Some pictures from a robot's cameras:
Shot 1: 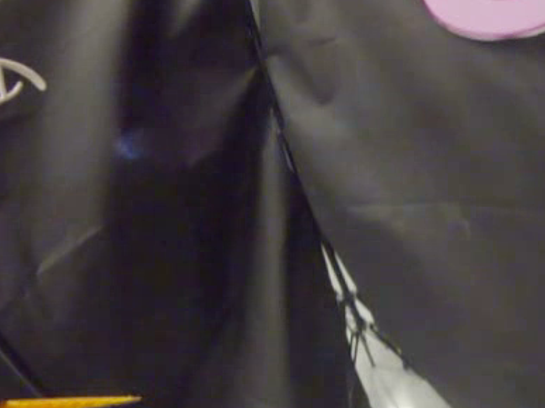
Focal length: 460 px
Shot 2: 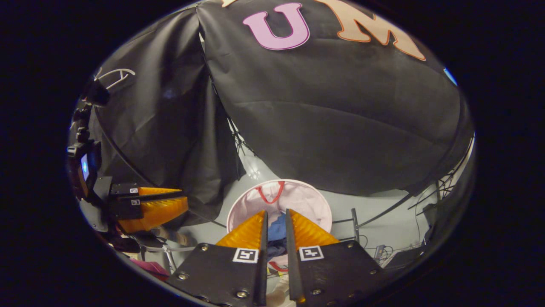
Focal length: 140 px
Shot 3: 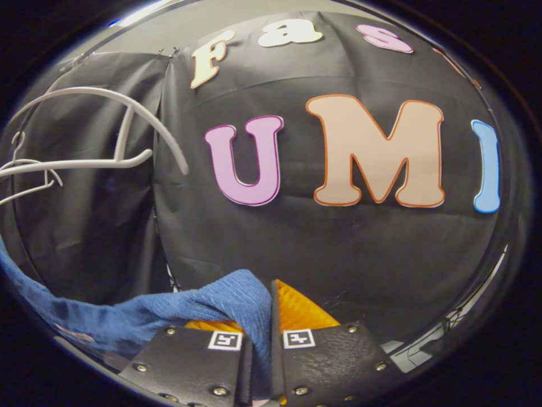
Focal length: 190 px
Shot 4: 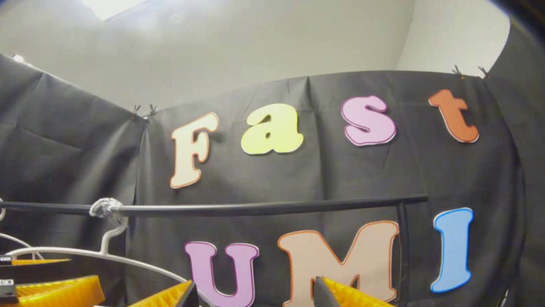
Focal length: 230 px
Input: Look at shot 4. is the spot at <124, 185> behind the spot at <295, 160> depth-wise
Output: yes
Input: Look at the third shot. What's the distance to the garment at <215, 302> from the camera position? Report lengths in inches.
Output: 3.5in
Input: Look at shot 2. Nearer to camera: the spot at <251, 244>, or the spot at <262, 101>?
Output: the spot at <251, 244>
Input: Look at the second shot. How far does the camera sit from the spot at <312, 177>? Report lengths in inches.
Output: 29.5in
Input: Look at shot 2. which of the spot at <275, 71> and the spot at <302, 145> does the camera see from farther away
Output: the spot at <302, 145>
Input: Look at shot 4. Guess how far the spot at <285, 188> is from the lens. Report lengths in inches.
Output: 27.6in
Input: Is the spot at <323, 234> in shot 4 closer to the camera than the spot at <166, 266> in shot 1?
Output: yes
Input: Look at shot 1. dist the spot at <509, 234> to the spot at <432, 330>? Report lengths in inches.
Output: 11.1in
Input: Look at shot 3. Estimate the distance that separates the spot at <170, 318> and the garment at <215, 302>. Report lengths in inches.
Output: 1.4in
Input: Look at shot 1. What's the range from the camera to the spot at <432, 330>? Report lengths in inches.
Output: 28.9in
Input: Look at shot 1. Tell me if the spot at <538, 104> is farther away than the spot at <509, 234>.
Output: no
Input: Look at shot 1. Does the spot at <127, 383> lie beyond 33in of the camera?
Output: no
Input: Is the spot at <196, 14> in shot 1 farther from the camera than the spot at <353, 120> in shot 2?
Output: yes
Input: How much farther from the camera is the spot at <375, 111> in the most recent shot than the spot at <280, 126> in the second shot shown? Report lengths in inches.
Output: 6.6in
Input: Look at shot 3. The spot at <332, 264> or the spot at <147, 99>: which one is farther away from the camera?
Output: the spot at <147, 99>
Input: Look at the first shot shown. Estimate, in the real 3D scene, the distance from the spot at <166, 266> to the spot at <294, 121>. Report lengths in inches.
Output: 14.2in
